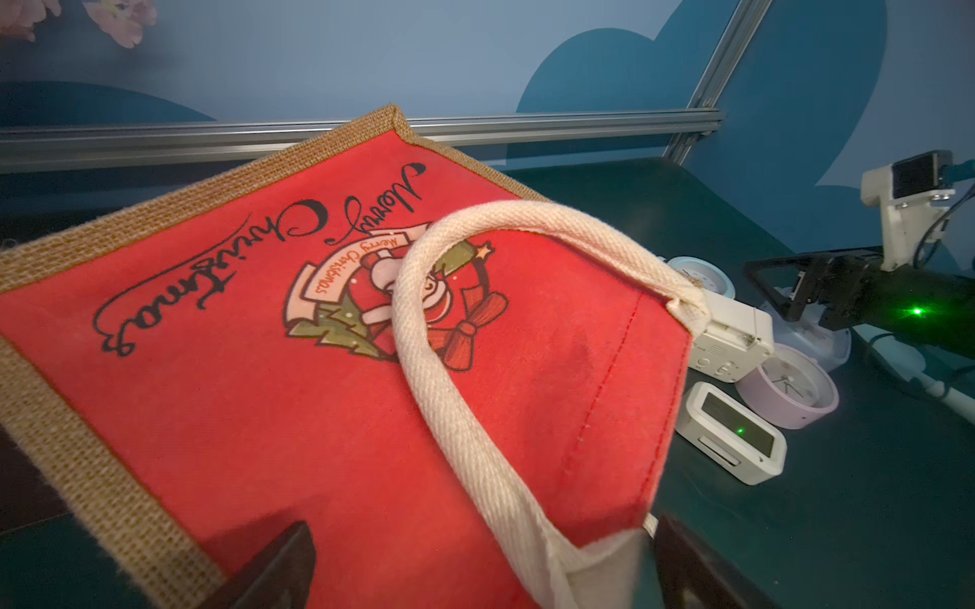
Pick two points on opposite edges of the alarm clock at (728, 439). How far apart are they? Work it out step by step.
Real size ≈ 5.6 cm
Opposite edges: (714, 460), (749, 410)
Size in the image = √((749 - 714)² + (460 - 410)²) = 61 px
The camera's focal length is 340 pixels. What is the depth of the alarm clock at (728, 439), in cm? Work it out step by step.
Depth = focal length × real size / size in the image = 340 × 5.6 / 61 = 31.2 cm
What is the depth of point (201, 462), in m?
0.106
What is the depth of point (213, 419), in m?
0.114
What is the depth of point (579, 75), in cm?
52.1
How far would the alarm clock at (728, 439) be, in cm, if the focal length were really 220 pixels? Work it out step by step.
Depth = focal length × real size / size in the image = 220 × 5.6 / 61 = 20.2 cm
